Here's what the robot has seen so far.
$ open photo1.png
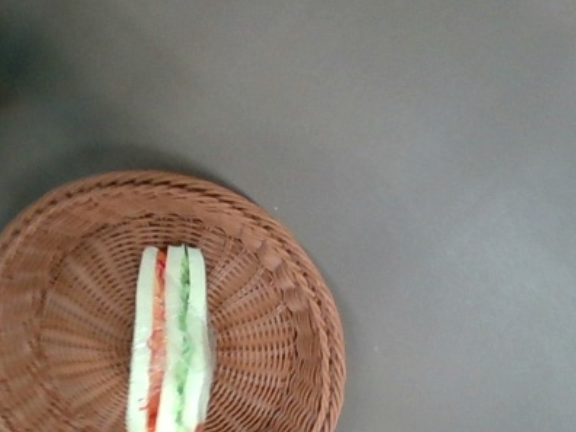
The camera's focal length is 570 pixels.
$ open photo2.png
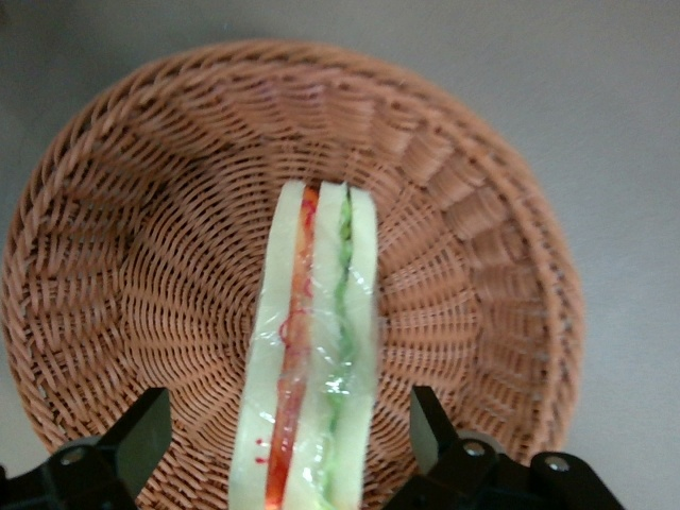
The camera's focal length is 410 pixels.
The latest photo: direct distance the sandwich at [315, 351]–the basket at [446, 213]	10.7cm
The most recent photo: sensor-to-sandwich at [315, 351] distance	15.9cm
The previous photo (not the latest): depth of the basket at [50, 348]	45.8cm
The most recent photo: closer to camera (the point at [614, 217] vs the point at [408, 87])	The point at [408, 87]
